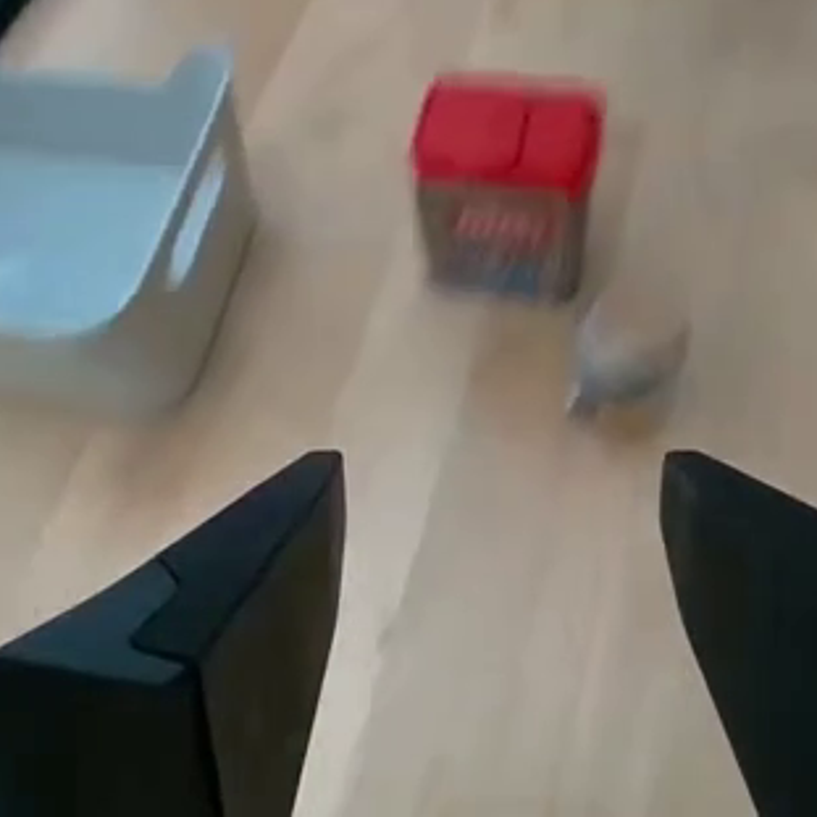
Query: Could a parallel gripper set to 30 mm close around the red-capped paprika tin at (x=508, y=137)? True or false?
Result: false
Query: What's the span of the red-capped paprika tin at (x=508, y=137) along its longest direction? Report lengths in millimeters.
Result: 85 mm or so.
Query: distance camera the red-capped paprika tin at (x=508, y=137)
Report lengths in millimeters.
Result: Looks like 296 mm.
